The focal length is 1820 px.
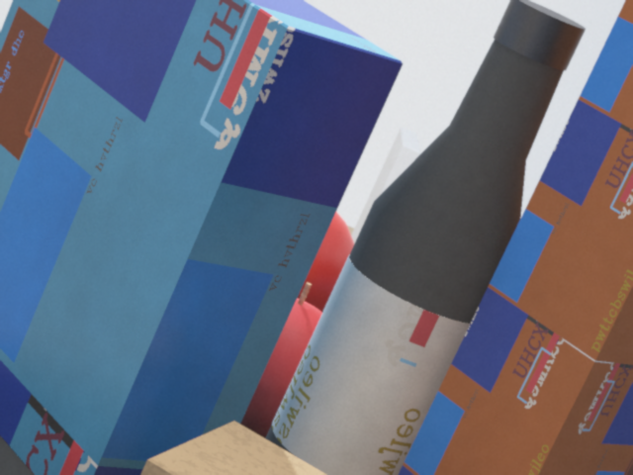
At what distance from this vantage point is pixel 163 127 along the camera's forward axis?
65.2 cm

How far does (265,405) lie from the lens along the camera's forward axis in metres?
0.78

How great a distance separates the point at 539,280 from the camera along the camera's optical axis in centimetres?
65.7

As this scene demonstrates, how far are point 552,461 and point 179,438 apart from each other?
136mm

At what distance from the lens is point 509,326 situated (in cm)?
66.4

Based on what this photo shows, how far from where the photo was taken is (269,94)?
2.032 ft

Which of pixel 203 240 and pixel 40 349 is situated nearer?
pixel 203 240

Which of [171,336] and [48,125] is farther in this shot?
[48,125]

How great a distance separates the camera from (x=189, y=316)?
0.64 metres

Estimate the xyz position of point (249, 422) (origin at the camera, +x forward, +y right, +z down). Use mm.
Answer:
(790, -29, 80)

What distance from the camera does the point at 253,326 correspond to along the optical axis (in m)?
0.67

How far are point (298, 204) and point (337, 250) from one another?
296 mm

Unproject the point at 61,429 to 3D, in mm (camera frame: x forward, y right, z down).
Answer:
(670, -94, 71)

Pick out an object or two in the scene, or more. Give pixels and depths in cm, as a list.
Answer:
- bottle (424, 262): 66.9 cm

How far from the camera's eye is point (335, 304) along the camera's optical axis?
0.69m

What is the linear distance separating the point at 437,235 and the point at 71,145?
14.4cm

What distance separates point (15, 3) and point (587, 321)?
267 mm
